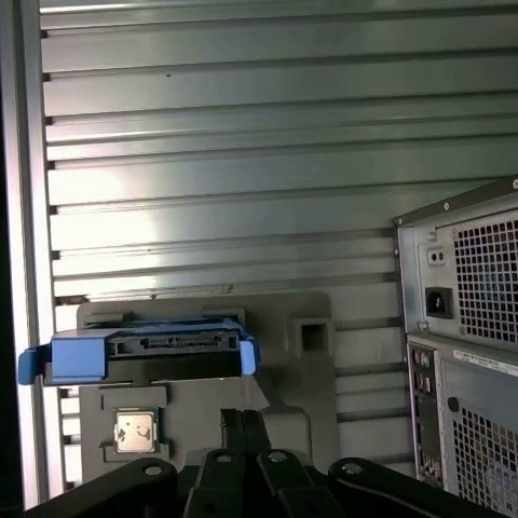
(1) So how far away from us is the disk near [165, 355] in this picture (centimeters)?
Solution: 21.7
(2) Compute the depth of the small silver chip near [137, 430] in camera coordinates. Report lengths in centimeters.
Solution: 34.6
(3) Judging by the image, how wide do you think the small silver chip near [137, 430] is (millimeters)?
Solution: 34
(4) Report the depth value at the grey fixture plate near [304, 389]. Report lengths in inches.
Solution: 14.4
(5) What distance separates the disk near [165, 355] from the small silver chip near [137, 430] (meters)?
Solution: 0.161
